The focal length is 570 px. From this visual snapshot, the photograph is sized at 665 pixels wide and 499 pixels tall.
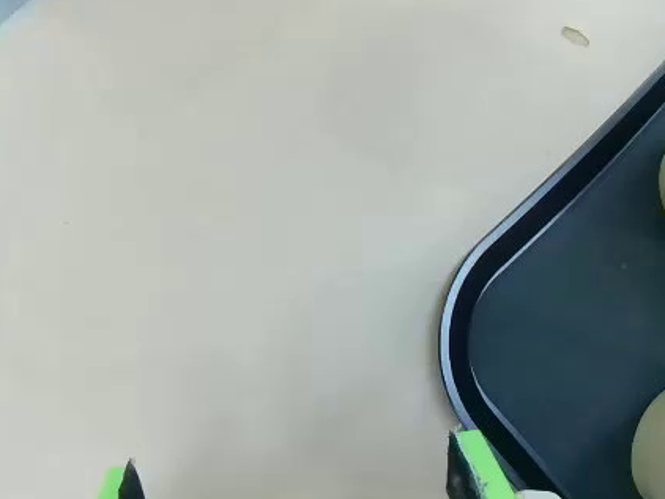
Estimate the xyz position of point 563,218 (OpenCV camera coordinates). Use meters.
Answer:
(0.106, -0.014, 0.247)

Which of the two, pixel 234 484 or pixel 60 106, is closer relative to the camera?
pixel 234 484

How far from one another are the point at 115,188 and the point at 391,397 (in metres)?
0.16

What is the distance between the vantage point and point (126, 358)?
0.25 m

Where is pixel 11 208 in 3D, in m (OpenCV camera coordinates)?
(-0.168, -0.022, 0.267)

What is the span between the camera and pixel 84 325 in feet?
0.83

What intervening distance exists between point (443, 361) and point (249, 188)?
0.383 feet

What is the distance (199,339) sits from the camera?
0.25 m

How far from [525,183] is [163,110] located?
0.588ft

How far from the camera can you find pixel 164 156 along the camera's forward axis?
267 mm

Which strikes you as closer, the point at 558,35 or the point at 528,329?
the point at 528,329

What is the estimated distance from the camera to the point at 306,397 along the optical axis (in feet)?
0.80

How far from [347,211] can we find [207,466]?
13.2cm

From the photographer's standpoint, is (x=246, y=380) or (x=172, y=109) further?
(x=172, y=109)

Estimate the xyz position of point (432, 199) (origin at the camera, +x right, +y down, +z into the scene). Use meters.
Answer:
(0.045, -0.023, 0.255)

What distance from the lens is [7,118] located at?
0.911 ft

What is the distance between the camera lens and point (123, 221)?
0.26 m

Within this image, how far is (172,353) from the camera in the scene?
9.80 inches

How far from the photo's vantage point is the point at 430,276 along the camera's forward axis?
249 millimetres

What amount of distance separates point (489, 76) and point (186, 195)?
15.8cm

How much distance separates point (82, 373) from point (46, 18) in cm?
20.7
